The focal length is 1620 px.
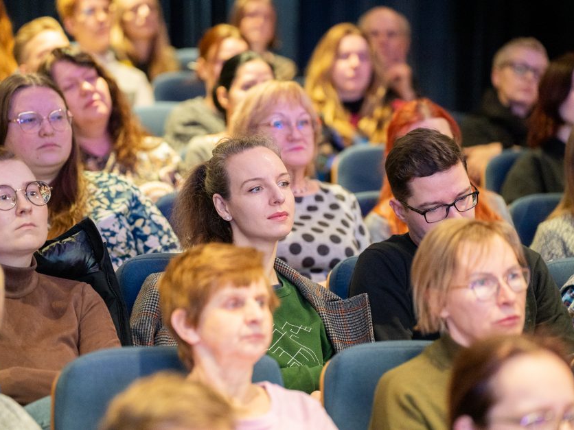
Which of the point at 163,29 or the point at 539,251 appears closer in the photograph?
the point at 539,251

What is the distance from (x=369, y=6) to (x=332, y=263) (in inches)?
228

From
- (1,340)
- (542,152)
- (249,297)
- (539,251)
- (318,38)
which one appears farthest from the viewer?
(318,38)

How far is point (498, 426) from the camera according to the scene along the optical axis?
2642mm

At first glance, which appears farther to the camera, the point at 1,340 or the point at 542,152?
the point at 542,152

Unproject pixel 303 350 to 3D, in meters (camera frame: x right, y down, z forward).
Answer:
(0.04, 0.34, 4.08)

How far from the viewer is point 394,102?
8.55m

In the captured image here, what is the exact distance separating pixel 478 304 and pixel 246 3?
653cm

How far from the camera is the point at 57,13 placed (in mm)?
10212

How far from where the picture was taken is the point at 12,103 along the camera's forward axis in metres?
5.10

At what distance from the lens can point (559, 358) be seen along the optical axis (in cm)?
280

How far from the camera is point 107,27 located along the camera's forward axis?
858 centimetres

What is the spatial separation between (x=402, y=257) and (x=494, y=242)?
2.88 ft

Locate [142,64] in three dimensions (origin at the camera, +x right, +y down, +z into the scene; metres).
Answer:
(-0.84, -0.87, 9.41)

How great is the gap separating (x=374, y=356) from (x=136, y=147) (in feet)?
9.66

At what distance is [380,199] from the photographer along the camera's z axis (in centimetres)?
590

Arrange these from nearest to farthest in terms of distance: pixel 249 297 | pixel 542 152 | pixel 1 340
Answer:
pixel 249 297 < pixel 1 340 < pixel 542 152

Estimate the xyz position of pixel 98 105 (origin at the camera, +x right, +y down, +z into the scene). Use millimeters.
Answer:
(-698, -404, 5998)

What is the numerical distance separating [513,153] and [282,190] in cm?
308

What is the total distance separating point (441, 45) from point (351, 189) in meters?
4.28

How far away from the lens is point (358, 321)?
4122 mm

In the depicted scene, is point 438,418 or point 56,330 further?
point 56,330

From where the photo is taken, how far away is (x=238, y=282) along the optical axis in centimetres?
301
